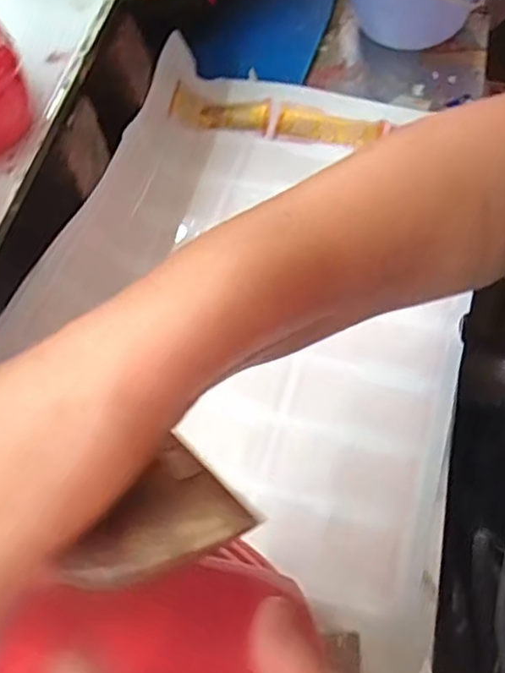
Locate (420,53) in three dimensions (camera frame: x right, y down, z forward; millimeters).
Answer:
(156, -263, 590)

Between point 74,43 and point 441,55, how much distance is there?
32.6cm

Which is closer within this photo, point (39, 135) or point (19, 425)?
point (19, 425)

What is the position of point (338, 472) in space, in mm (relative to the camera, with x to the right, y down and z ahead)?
(58, 89, 438)

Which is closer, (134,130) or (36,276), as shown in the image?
(36,276)

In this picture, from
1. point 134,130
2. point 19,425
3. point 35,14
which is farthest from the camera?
point 134,130

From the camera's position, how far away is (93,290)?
500mm

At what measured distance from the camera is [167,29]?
22.40 inches

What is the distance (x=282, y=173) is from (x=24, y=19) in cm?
21.6

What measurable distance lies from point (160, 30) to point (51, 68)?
0.144 metres

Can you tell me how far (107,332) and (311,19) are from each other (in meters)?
0.518

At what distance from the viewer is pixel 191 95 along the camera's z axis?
0.586 metres

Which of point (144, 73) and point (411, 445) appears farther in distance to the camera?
point (144, 73)

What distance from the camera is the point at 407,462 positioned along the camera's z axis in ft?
1.427

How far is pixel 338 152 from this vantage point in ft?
1.808

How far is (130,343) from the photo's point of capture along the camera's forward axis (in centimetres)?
20.5

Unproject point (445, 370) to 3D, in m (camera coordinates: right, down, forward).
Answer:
(0.134, 0.024, 0.451)

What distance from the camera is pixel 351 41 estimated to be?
610mm

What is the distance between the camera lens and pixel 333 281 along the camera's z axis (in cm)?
24.7

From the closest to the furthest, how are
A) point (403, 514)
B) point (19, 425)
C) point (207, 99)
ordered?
point (19, 425) < point (403, 514) < point (207, 99)

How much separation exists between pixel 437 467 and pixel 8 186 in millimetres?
320

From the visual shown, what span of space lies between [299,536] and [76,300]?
22.6cm

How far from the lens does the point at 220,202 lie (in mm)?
531
